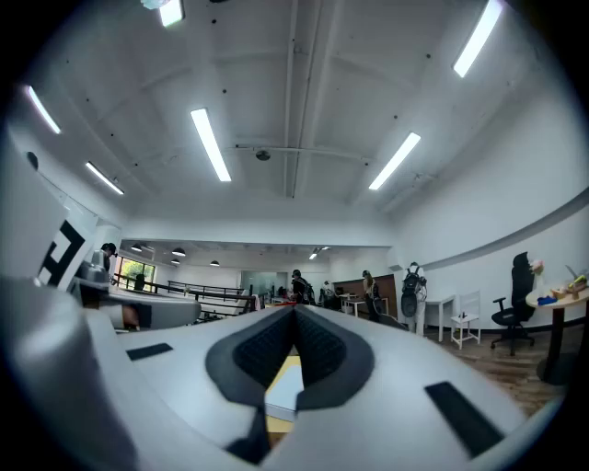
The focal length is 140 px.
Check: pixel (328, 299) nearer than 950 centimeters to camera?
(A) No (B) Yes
(B) Yes
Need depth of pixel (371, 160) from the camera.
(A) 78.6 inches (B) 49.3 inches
(A) 78.6 inches
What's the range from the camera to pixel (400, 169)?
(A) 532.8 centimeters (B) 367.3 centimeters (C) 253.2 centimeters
(C) 253.2 centimeters
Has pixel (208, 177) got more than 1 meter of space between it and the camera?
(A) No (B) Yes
(B) Yes
